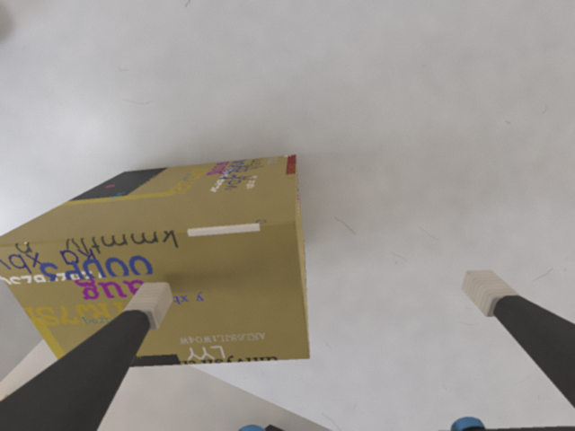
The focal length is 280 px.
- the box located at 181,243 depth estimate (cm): 10.1
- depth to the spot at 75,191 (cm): 20.0
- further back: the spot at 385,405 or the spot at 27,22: spot at 385,405
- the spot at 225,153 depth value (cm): 18.5
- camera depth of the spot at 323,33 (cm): 15.4
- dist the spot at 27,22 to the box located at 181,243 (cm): 16.9
